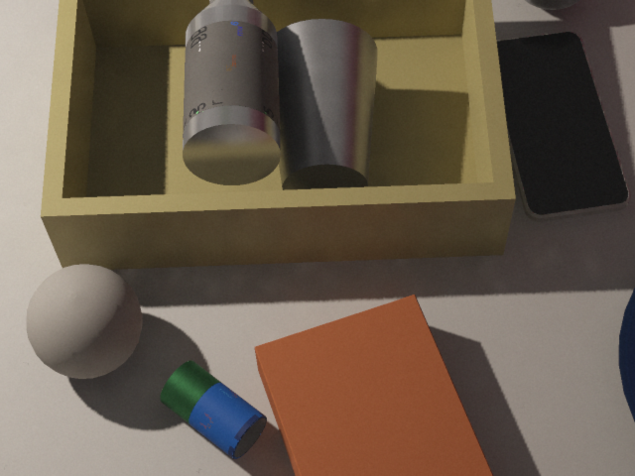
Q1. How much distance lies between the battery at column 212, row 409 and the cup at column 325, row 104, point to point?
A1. 8.4 in

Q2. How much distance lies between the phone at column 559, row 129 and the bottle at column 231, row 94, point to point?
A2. 10.0 in

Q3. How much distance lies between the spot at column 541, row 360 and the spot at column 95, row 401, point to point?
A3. 11.4 in

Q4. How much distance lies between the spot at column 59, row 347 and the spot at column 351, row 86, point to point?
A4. 10.1 in

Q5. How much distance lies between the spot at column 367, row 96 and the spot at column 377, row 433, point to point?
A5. 9.2 in

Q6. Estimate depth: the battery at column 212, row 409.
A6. 31.1 in

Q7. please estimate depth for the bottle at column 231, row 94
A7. 31.4 in

